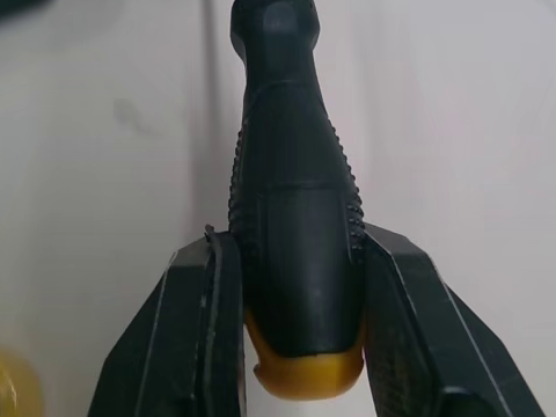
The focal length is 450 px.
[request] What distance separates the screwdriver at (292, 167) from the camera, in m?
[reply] 0.08
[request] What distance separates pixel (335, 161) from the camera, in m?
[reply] 0.09
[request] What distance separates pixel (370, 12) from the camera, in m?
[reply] 0.19
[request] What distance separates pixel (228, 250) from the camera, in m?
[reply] 0.08
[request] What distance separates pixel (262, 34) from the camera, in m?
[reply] 0.10
